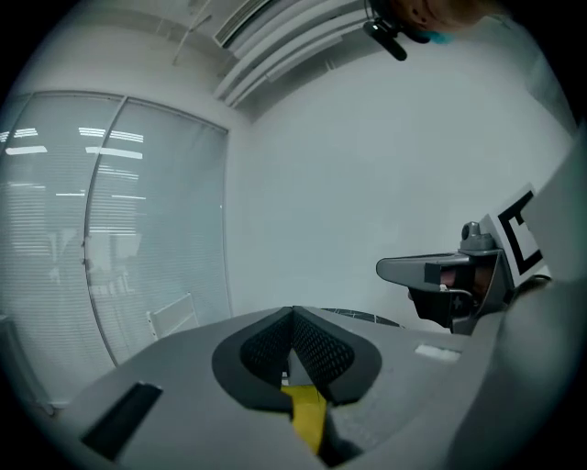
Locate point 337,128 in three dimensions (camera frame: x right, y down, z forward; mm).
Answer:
(308, -735, 787)

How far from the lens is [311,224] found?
35.62 inches

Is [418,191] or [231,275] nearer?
[418,191]

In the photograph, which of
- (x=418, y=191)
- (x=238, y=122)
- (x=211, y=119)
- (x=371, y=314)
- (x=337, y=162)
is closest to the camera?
(x=418, y=191)

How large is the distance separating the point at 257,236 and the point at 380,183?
3.280 ft

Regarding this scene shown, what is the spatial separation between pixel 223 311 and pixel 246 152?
1.626m

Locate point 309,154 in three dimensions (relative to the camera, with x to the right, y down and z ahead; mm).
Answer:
(119, -584, 919)

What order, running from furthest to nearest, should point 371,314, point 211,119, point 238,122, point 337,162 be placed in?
point 238,122 > point 211,119 > point 337,162 > point 371,314

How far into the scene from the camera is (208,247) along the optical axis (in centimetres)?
107.0

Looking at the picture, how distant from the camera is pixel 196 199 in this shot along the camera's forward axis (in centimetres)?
100.6

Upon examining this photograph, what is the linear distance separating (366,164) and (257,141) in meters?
1.151

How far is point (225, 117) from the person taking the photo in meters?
1.127

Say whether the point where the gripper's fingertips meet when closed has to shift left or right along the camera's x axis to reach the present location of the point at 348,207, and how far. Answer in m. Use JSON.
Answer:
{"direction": "right", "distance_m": 0.311}

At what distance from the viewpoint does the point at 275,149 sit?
1.119 m

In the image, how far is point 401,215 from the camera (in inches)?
23.46

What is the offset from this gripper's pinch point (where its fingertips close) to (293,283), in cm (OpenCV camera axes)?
(-0.8, 29.6, 86.0)

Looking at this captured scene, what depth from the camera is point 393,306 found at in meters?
0.591

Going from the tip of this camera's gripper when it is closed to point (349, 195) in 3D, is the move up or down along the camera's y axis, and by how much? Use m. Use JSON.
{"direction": "up", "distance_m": 0.287}

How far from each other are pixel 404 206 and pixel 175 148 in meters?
1.668

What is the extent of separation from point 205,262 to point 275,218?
0.701 metres

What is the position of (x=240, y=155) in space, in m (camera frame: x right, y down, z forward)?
(-0.551, -0.838, 1.291)

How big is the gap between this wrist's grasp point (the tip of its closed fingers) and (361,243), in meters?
0.710

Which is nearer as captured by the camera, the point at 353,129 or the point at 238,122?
the point at 353,129

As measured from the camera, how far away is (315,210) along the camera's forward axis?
88.7cm

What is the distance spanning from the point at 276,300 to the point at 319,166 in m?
1.051

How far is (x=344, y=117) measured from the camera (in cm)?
75.3

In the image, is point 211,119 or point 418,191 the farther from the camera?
point 211,119
